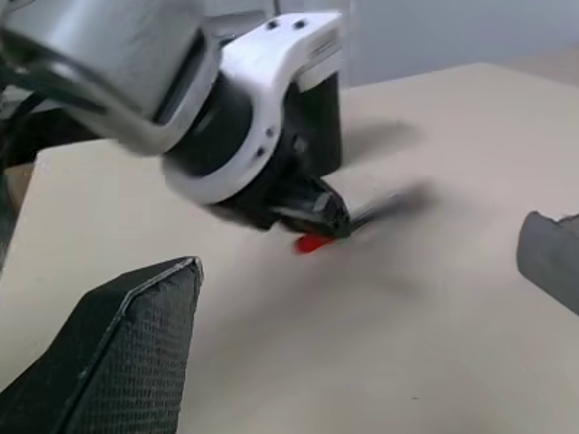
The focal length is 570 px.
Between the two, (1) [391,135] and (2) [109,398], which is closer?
(2) [109,398]

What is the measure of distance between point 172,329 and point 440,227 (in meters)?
0.302

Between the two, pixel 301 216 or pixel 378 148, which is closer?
pixel 301 216

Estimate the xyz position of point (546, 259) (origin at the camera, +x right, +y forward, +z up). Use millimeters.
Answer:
(133, 286, -22)

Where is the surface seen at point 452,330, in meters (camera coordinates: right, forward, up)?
(0.080, 0.274, -0.056)

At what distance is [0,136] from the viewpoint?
215 mm

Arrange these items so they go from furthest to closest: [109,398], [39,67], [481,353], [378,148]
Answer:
[378,148] > [481,353] > [39,67] > [109,398]

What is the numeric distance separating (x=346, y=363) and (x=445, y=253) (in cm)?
11.0

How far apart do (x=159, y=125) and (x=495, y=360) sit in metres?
0.176

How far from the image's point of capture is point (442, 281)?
12.35 inches

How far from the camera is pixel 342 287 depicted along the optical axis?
323 millimetres

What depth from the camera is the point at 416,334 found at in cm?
27.6

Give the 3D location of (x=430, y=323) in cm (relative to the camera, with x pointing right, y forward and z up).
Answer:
(7.2, 28.3, -5.4)

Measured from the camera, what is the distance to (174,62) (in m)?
0.225

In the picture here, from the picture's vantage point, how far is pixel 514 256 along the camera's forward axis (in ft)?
1.061

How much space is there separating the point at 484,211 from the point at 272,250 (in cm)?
14.4

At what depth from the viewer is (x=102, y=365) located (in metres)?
0.065

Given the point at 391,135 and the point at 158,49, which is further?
the point at 391,135

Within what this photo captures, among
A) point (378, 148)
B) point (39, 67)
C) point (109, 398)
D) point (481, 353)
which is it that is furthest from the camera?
point (378, 148)

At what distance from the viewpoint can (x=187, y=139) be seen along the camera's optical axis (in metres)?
0.250

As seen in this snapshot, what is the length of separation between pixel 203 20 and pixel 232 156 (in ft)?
0.194

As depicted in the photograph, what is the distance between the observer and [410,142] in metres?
0.526

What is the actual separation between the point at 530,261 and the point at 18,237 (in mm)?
374
